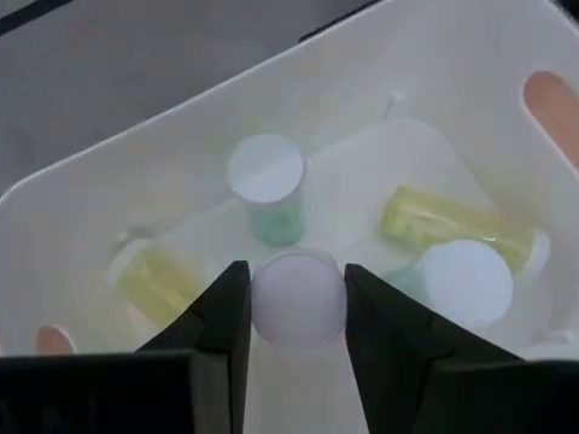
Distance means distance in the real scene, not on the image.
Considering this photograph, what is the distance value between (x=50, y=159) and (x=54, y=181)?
3.921ft

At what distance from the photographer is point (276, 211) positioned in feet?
0.46

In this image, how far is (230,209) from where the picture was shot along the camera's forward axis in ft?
0.64

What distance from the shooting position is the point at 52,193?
0.406 ft

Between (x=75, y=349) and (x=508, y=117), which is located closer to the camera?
(x=75, y=349)

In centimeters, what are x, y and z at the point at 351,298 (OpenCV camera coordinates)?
(1.5, 2.1, 9.9)

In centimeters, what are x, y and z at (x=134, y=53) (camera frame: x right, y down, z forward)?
(-49.2, -51.7, 120.5)

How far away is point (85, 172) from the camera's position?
0.410ft

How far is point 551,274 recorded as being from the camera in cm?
18.3

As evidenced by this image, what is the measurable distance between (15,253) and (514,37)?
184 mm

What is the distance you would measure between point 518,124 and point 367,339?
0.386ft

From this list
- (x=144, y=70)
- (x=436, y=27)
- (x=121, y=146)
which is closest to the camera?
(x=121, y=146)

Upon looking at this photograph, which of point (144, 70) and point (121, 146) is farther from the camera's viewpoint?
point (144, 70)

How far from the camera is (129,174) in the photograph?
13.8 cm

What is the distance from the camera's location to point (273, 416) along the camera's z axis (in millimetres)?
169

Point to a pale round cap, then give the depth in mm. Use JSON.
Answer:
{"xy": [297, 295], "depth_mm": 101}

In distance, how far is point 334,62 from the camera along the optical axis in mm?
142

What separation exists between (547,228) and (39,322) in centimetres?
19.9

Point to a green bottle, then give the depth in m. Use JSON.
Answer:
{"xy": [268, 192], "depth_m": 0.129}
